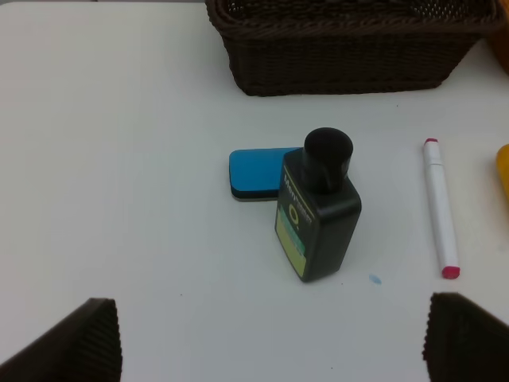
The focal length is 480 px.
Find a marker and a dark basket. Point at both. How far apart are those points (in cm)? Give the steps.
Marker: pixel (440, 206), depth: about 43.7 cm
Dark basket: pixel (350, 55), depth: about 47.7 cm
Gap across the image: about 16.5 cm
Depth gap = 47.7 - 43.7 = 4.0 cm
Straight-line distance = sqrt(gap across the image^2 + depth gap^2) = sqrt(16.5^2 + 4.0^2) = 17.0 cm
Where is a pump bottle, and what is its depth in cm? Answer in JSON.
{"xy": [319, 215], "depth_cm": 32.2}
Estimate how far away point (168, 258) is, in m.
0.407
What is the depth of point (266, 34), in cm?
43.1
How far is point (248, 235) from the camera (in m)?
0.425
